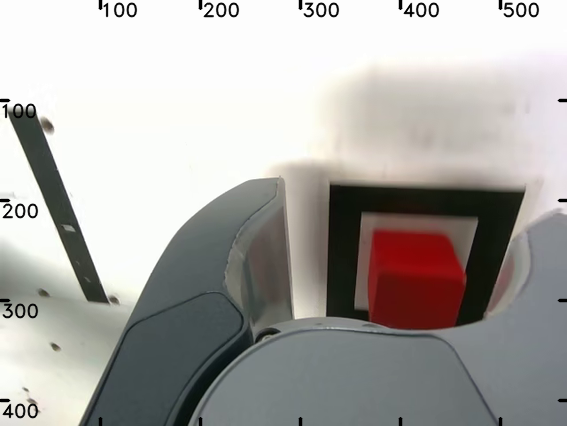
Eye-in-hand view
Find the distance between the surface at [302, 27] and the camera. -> 15.5 cm
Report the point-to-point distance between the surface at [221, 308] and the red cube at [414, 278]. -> 11.8 cm
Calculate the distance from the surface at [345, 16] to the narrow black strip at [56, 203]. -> 21.2 cm
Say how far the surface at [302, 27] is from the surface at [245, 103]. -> 4.4 cm
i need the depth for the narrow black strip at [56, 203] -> 23.1 cm
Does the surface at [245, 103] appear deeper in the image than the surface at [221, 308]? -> Yes
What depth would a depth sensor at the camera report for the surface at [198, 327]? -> 6.8 cm
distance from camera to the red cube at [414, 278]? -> 16.2 cm
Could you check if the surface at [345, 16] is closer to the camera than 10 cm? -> No
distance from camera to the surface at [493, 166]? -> 16.9 cm
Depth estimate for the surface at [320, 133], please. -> 17.6 cm
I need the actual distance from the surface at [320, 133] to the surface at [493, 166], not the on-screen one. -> 8.7 cm
